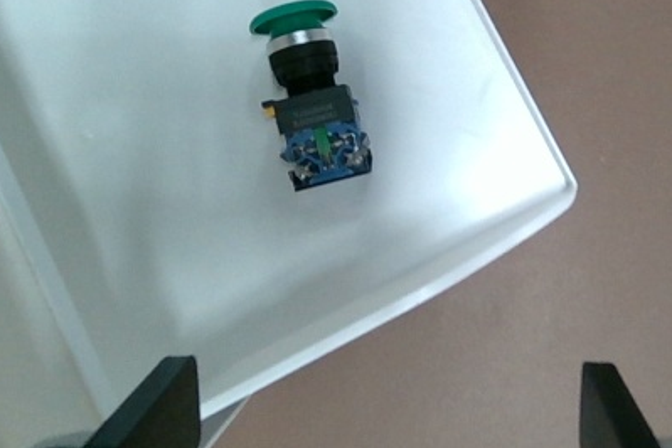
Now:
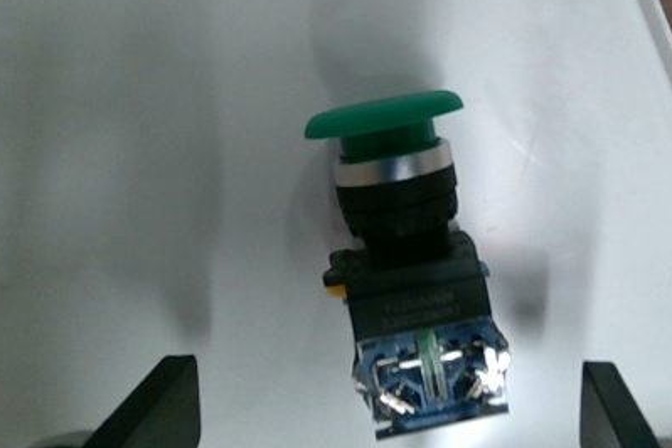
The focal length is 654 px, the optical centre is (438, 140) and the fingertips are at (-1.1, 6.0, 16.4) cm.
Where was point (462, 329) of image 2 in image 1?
[339, 126]
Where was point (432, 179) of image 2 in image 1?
[318, 44]
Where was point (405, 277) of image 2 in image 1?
[305, 98]
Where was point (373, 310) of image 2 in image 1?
[288, 116]
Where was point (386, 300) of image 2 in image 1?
[295, 110]
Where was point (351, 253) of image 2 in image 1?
[281, 99]
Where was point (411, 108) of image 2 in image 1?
[303, 4]
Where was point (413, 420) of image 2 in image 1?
[315, 179]
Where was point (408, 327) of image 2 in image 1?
[309, 125]
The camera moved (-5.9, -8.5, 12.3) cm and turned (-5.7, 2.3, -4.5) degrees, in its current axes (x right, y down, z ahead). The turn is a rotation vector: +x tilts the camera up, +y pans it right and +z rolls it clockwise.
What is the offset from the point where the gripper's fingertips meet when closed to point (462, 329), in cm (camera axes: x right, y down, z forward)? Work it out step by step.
In image 1: (339, 126)
Lens distortion: small
Without the rotation = (339, 126) rotated by (5.7, -2.3, 4.5) degrees = (315, 51)
Shift in y = 51 - 329 = -278 px
Pixels from centre = 51 - 140 = -89 px
Depth = (focal length * move down - pixels from centre * move ahead) / shift = (654 * (-8.5) - (-89) * 12.3) / (-278) = (-5559 - (-1094.7)) / (-278) = -4464.3 / (-278) = 16.1 cm
Right of the camera = (x - centre x) * depth / focal length = (462 - 438) * 16.1 / 654 = 0.6 cm
Down from the camera = (y - centre y) * depth / focal length = (329 - 140) * 16.1 / 654 = 4.7 cm
From the fingertips = (right, down, depth) - fingertips = (0.6, 4.7, 16.1) - (-1.1, 6.0, 16.4) = (1.7, -1.3, -0.3) cm
Between the fingers? maybe
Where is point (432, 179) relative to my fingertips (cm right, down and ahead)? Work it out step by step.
In image 1: (318, 44)
Lens distortion: small
Without the rotation = (318, 44) rotated by (5.7, -2.3, 4.5) degrees = (299, -35)
Shift in y = -35 - 179 = -214 px
Pixels from centre = -35 - 140 = -175 px
Depth = (focal length * move down - pixels from centre * move ahead) / shift = (654 * (-8.5) - (-175) * 12.3) / (-214) = (-5559 - (-2152.5)) / (-214) = -3406.5 / (-214) = 15.9 cm
Right of the camera = (x - centre x) * depth / focal length = (432 - 438) * 15.9 / 654 = -0.1 cm
Down from the camera = (y - centre y) * depth / focal length = (179 - 140) * 15.9 / 654 = 0.9 cm
From the fingertips = (right, down, depth) - fingertips = (-0.1, 0.9, 15.9) - (-1.1, 6.0, 16.4) = (1.0, -5.1, -0.5) cm
Between the fingers? no
